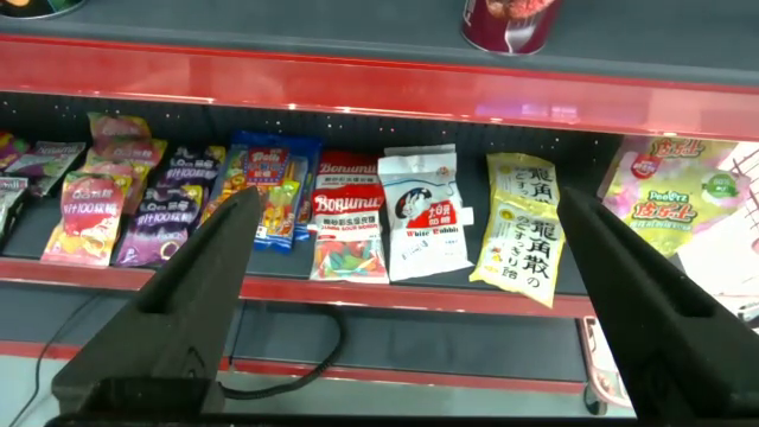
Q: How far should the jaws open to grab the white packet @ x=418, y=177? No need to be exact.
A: roughly 12 centimeters
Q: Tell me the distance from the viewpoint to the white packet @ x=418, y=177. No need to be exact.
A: roughly 68 centimeters
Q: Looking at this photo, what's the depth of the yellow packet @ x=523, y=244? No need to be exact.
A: roughly 66 centimeters
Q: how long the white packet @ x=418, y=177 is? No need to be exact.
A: roughly 21 centimeters
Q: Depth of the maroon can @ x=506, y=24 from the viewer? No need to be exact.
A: roughly 27 centimeters
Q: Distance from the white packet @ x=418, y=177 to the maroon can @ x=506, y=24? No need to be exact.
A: roughly 42 centimeters
